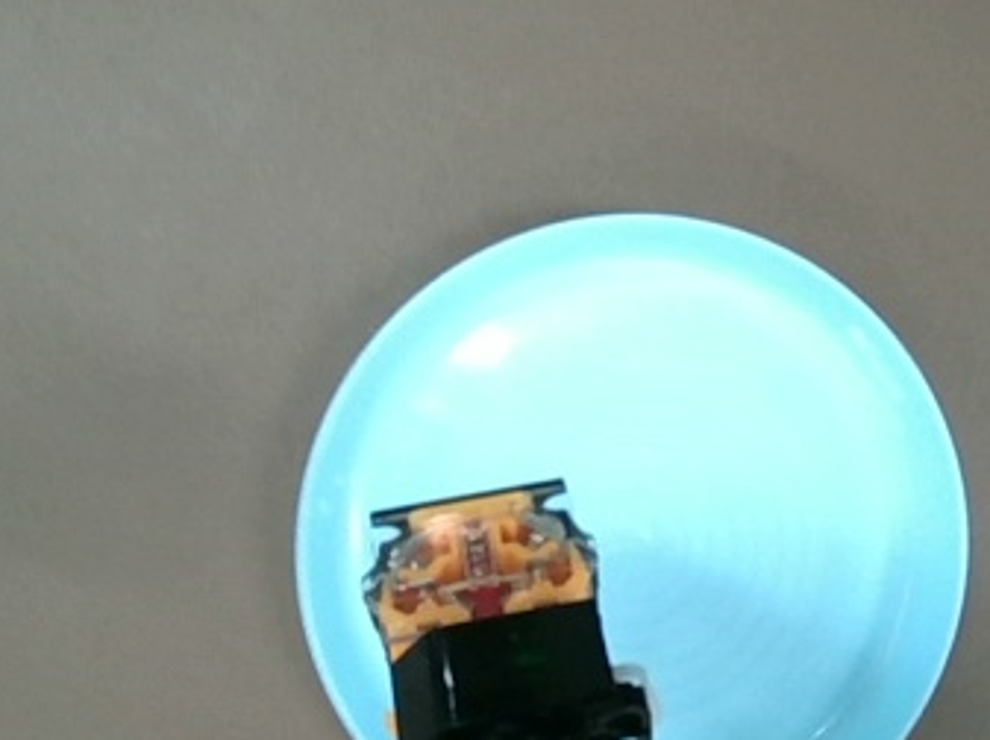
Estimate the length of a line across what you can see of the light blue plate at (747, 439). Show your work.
Real size ≈ 18.4 cm
Edges: (310, 460), (961, 590)
Apparent size = √((961 - 310)² + (590 - 460)²) = 664 px
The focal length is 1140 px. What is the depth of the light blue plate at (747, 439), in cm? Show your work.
Distance from the camera = focal length × real size / apparent size = 1140 × 18.4 / 664 = 31.6 cm
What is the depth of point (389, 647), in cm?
16.1
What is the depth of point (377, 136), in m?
0.317
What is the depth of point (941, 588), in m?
0.322
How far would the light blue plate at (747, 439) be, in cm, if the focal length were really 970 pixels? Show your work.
Distance from the camera = focal length × real size / apparent size = 970 × 18.4 / 664 = 26.9 cm
